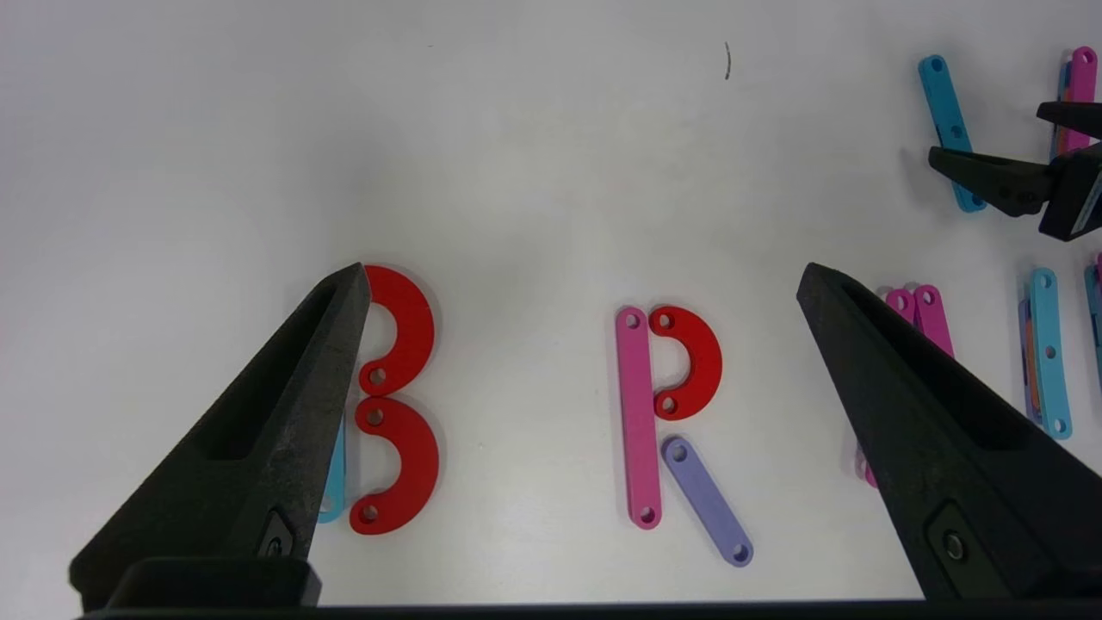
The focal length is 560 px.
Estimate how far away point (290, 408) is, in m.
0.084
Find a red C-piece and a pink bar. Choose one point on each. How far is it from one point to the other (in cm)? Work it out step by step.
Red C-piece: pixel (675, 324), depth ≈ 34.4 cm
Pink bar: pixel (633, 337), depth ≈ 33.5 cm
Gap across the image ≈ 2.9 cm
Depth gap = 34.4 - 33.5 = 0.9 cm
Straight-line distance = √(gap across the image² + depth gap²) = √(2.9² + 0.9²) = 3.0 cm
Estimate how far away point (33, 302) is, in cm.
28.4
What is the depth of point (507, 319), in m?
0.328
